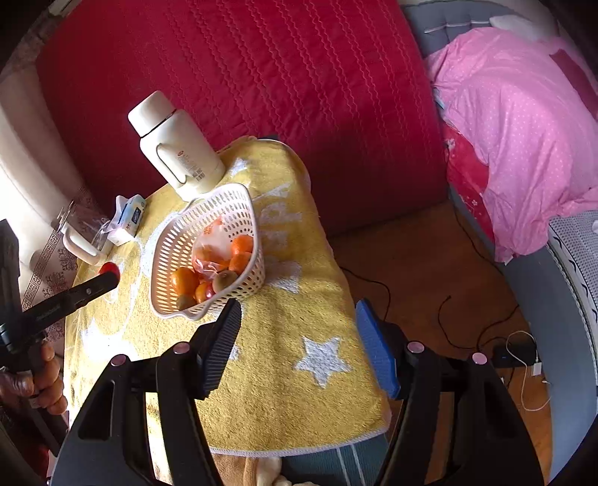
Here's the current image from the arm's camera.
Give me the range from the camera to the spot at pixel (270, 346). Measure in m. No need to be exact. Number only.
0.23
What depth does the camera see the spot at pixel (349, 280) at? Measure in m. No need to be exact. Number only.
0.99
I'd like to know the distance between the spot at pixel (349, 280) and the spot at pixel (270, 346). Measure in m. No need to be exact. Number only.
0.81
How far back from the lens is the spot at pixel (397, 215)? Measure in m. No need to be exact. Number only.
1.07
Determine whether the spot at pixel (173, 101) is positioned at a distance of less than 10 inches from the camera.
No.
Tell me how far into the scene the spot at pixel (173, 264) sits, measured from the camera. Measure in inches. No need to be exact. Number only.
12
